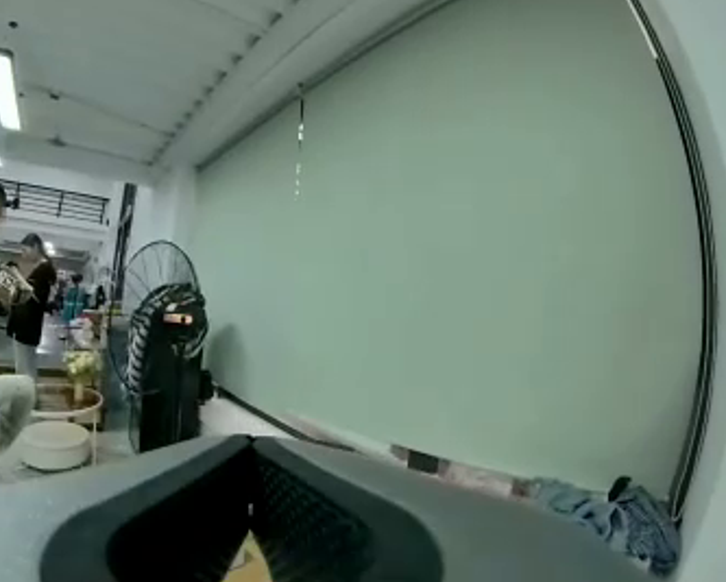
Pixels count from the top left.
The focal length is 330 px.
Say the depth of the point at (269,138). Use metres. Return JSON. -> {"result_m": 2.10}
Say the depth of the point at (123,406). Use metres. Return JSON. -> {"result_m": 2.24}
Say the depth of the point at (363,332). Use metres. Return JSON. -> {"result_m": 1.48}
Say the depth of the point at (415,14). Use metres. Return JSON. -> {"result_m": 1.32}
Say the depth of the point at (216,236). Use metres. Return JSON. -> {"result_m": 2.50}
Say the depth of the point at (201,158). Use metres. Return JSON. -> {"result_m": 2.73}
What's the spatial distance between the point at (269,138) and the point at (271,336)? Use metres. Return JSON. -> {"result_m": 1.37}
